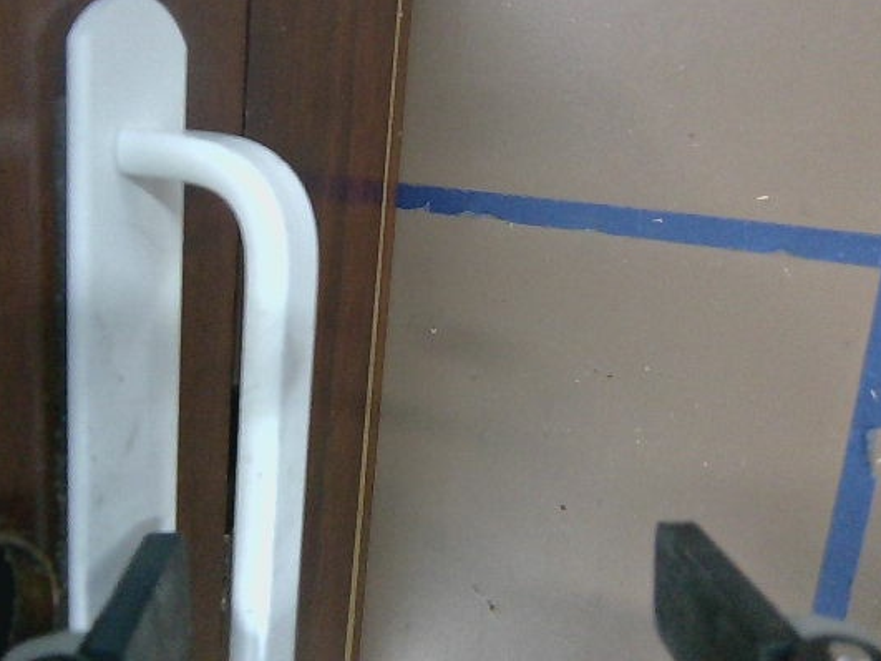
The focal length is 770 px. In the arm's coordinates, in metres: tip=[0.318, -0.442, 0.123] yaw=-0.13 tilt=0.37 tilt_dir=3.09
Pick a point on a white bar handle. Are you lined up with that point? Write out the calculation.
White bar handle: pixel (264, 414)
Spot straight below the gripper: (517, 385)
Gap right in the image ≈ -0.011 m
Gap up in the image ≈ 0.040 m (as if seen from straight overhead; perspective puts the point's pixel below the landing spot)
Image right, in the arm's axes = (cos(yaw), sin(yaw)) = (cos(-0.13), sin(-0.13)) = (0.992, -0.130)
Image up, in the arm's axes = (-sin(yaw), cos(yaw)) = (0.130, 0.992)
Move = gap right × image right + gap up × image up = -0.011 × (0.992, -0.130) + 0.040 × (0.130, 0.992) = (-0.006, 0.041) m
Goal = tip + move = (0.318, -0.442) + (-0.006, 0.041) = (0.312, -0.401) m
Distance to move = √((-0.006)² + 0.041²) = 0.041 m
Lined up (within 0.02 m)? 0.041 ≥ 0.02, so no
